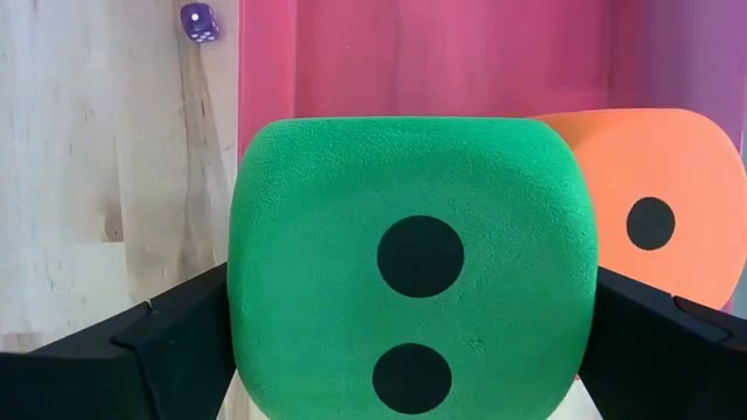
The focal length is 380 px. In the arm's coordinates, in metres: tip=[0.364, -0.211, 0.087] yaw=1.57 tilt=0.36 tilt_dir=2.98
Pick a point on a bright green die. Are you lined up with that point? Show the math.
Bright green die: at (407, 291)
Spot straight below the gripper: (409, 273)
Gap right in the picture ≈ -0.005 m
Gap up in the picture ≈ 0.003 m
Picture right, in the arm's axes = (cos(yaw), sin(yaw)) = (cos(1.57), sin(1.57)) = (0.001, 1.000)
Picture up, in the arm's axes = (-sin(yaw), cos(yaw)) = (-1.000, 0.001)
Move = gap right × picture right + gap up × picture up = -0.005 × (0.001, 1.000) + 0.003 × (-1.000, 0.001) = (-0.003, -0.005) m
Goal = tip + move = (0.364, -0.211) + (-0.003, -0.005) = (0.361, -0.216) m
Length of the move = √((-0.003)² + (-0.005)²) = 0.006 m
Lined up (within 0.02 m)? 0.006 < 0.02, so yes
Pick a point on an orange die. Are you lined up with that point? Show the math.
Orange die: at (665, 222)
Spot straight below the gripper: (409, 273)
Gap right in the picture ≈ 0.088 m
Gap up in the picture ≈ 0.014 m
Picture right, in the arm's axes = (cos(yaw), sin(yaw)) = (cos(1.57), sin(1.57)) = (0.001, 1.000)
Picture up, in the arm's axes = (-sin(yaw), cos(yaw)) = (-1.000, 0.001)
Move = gap right × picture right + gap up × picture up = 0.088 × (0.001, 1.000) + 0.014 × (-1.000, 0.001) = (-0.014, 0.088) m
Goal = tip + move = (0.364, -0.211) + (-0.014, 0.088) = (0.350, -0.123) m
Length of the move = √((-0.014)² + 0.088²) = 0.089 m
Lined up (within 0.02 m)? 0.089 ≥ 0.02, so no
